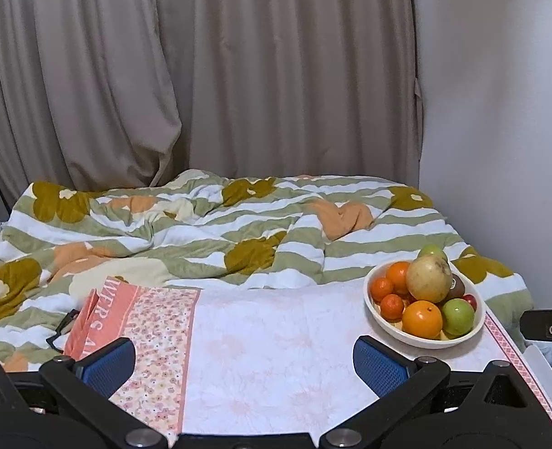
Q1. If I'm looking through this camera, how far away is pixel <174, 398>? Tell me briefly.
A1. The depth is 0.36 m.

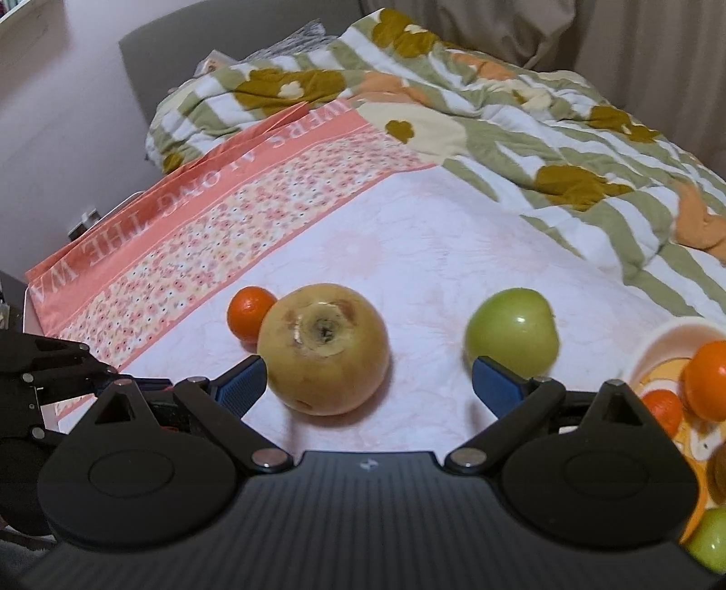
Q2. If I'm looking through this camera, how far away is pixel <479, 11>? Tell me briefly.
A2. The depth is 0.91 m.

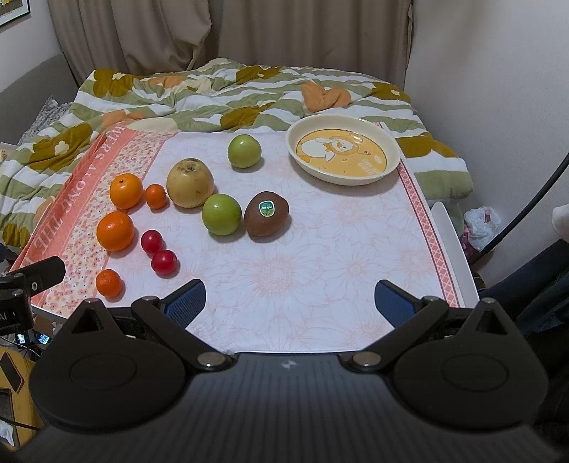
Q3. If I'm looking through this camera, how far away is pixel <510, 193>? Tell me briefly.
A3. The depth is 0.61 m.

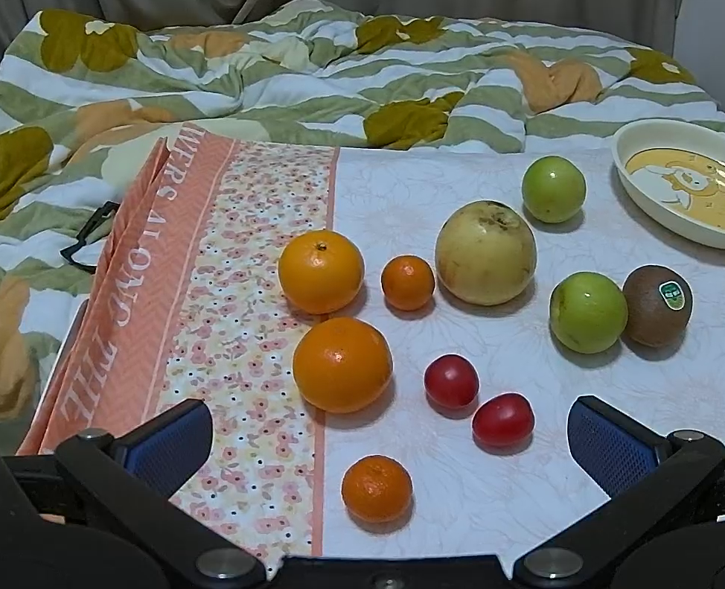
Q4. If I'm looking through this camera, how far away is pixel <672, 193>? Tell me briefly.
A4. The depth is 0.47 m.

